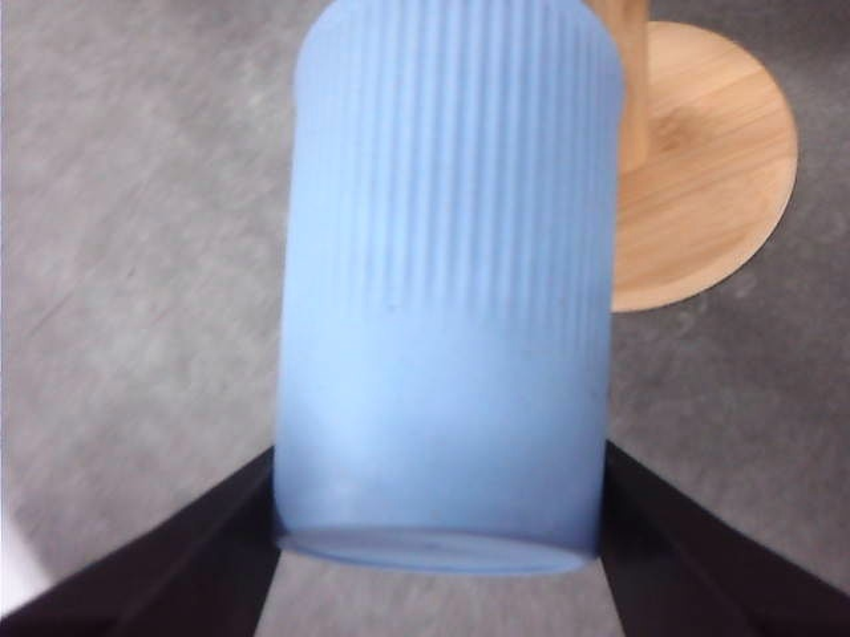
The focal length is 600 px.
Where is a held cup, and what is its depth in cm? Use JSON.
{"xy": [448, 292], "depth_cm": 8.6}
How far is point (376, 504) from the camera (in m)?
0.082
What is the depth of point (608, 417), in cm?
26.4
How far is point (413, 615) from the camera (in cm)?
26.5
